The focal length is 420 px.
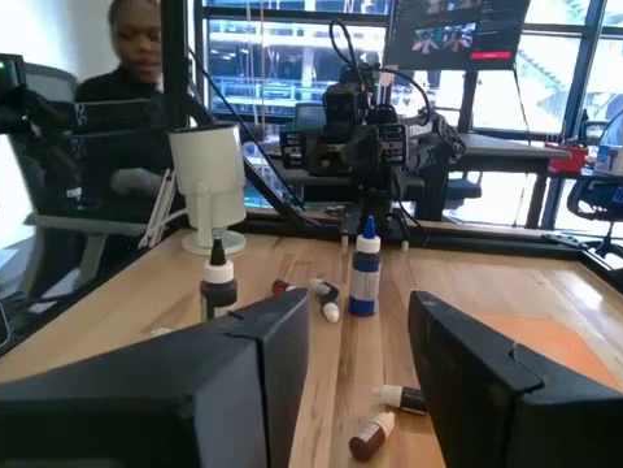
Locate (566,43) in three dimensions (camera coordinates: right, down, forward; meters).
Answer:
(1.924, -1.434, 3.088)

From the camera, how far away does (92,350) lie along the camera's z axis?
0.416 meters

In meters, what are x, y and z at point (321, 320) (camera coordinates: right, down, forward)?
(0.012, 0.102, 0.496)

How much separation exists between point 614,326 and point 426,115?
481 mm

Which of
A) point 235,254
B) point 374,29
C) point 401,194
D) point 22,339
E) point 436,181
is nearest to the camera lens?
point 22,339

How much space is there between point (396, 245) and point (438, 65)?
77.1 centimetres

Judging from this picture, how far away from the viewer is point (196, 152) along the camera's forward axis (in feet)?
2.018

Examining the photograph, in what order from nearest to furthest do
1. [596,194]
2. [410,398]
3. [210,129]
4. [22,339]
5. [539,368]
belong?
[539,368] < [410,398] < [22,339] < [210,129] < [596,194]

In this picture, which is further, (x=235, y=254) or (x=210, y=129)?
(x=235, y=254)

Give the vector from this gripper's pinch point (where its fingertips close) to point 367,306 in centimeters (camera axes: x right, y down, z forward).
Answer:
(5.4, 6.8, 39.5)

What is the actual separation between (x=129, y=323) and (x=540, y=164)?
1.059 meters

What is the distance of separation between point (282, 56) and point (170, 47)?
2.807m

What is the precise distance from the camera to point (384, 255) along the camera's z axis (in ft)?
2.319

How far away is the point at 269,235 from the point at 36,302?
38.1cm

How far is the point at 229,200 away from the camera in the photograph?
25.73 inches

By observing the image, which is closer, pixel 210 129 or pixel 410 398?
pixel 410 398

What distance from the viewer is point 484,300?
565 mm

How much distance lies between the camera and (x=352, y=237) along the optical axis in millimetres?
761

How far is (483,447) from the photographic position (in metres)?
0.067

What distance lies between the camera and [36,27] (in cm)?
273.5

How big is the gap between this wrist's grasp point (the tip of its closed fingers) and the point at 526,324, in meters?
0.337

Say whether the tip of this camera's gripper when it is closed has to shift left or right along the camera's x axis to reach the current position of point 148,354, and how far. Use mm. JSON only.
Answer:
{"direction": "left", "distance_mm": 37}

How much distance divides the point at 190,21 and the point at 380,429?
692mm

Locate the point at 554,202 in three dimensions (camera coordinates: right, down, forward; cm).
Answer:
(187.2, -24.5, 316.0)

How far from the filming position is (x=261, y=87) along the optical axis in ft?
11.038

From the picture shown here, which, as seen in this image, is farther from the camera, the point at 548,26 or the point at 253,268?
the point at 548,26

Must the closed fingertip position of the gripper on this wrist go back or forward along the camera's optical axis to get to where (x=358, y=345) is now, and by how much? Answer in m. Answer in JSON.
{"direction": "forward", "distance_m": 0.340}
